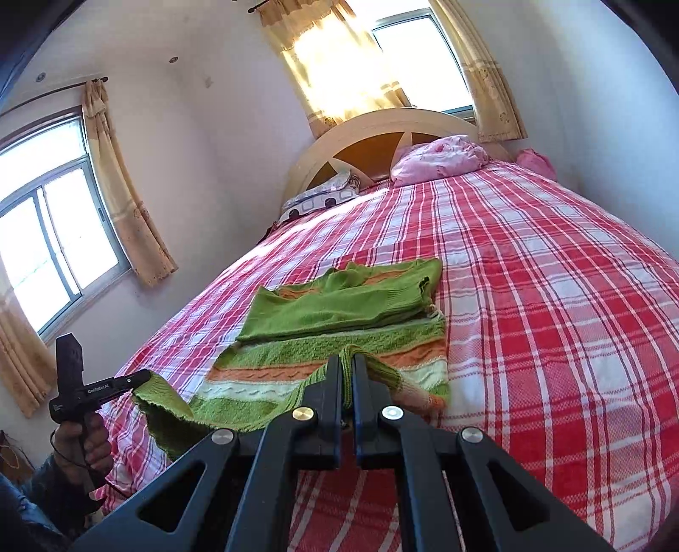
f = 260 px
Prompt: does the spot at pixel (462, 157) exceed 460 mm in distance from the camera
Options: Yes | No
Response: Yes

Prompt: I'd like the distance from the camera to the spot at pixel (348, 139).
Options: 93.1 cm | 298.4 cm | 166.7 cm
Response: 166.7 cm

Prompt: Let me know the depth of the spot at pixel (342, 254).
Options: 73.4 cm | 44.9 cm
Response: 73.4 cm

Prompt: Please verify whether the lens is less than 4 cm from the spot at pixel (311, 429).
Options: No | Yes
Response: No

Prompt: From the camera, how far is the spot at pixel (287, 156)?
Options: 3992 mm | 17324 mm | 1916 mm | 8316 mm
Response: 1916 mm

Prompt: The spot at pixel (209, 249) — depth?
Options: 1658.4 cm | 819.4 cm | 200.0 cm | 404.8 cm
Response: 200.0 cm

